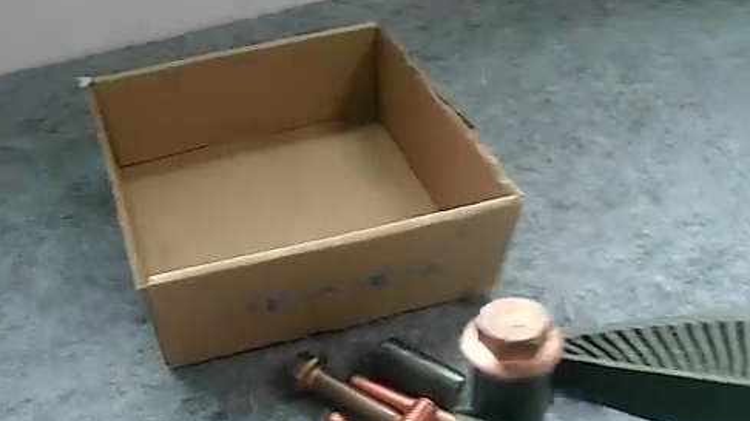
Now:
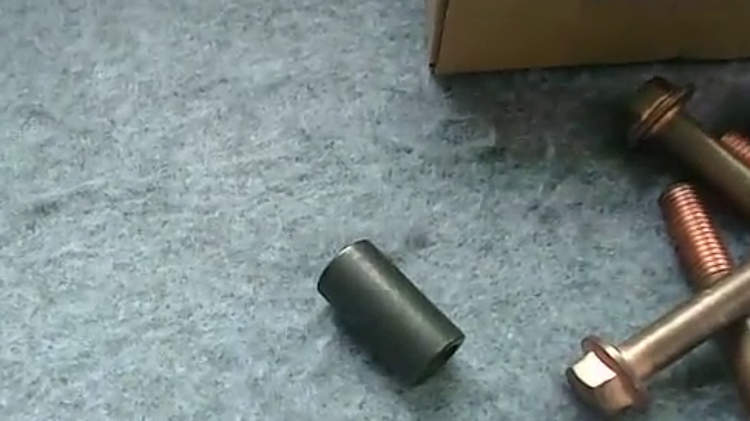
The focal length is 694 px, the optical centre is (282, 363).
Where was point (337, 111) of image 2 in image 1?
[111, 406]
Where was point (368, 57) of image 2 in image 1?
[126, 367]
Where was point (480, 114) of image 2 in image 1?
[206, 391]
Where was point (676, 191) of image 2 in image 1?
[331, 418]
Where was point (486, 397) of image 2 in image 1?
out of view
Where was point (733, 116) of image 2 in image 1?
[361, 362]
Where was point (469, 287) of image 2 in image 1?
out of view
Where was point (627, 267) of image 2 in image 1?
out of view
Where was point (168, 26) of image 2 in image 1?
out of view
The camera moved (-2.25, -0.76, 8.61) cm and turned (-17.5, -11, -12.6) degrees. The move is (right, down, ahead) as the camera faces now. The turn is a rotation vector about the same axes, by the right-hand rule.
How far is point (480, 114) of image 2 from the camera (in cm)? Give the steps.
In image 1: (206, 391)
Lens distortion: small
Without the rotation = (206, 391) rotated by (17.5, 11, 12.6) degrees = (359, 173)
Disparity in x = 359 - 480 = -121 px
Pixels from centre = 359 - 282 = 77 px
Depth = (focal length * move right - pixels from centre * move ahead) / disparity = (694 * (-2.25) - 77 * 8.61) / (-121) = (-1561.5 - 662.97) / (-121) = -2224.47 / (-121) = 18.4 cm
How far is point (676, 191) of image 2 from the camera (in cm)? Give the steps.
In image 1: (331, 418)
Lens distortion: small
Without the rotation = (331, 418) rotated by (17.5, 11, 12.6) degrees = (481, 228)
Disparity in x = 481 - 676 = -195 px
Pixels from centre = 481 - 282 = 199 px
Depth = (focal length * move right - pixels from centre * move ahead) / disparity = (694 * (-2.25) - 199 * 8.61) / (-195) = (-1561.5 - 1713.39) / (-195) = -3274.89 / (-195) = 16.8 cm
